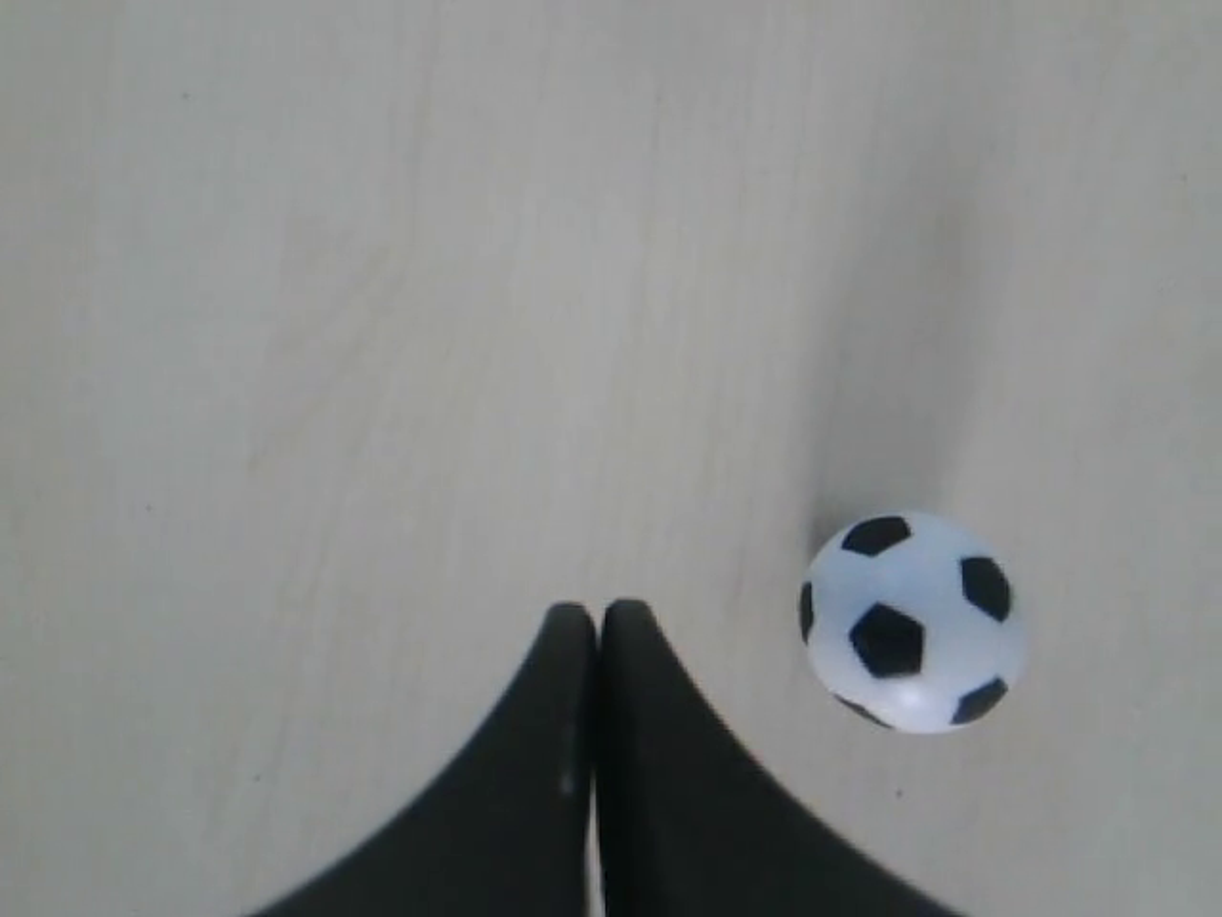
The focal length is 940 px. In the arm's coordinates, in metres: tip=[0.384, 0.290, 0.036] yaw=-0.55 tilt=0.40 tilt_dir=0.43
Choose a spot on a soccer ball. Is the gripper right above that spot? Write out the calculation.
Soccer ball: at (913, 639)
Spot straight below the gripper: (546, 602)
Gap right in the image ~ 0.048 m
Gap up in the image ~ 0.000 m
Image right, in the arm's axes = (cos(yaw), sin(yaw)) = (cos(-0.55), sin(-0.55)) = (0.853, -0.523)
Image up, in the arm's axes = (-sin(yaw), cos(yaw)) = (0.523, 0.853)
Move = gap right * image right + gap up * image up = 0.048 * (0.853, -0.523) + 0.000 * (0.523, 0.853) = (0.041, -0.025) m
Goal = tip + move = (0.384, 0.290) + (0.041, -0.025) = (0.425, 0.265) m
Length of the move = sqrt(0.041**2 + (-0.025)**2) = 0.048 m
Lined up (within 0.02 m)? 0.048 >= 0.02, so no
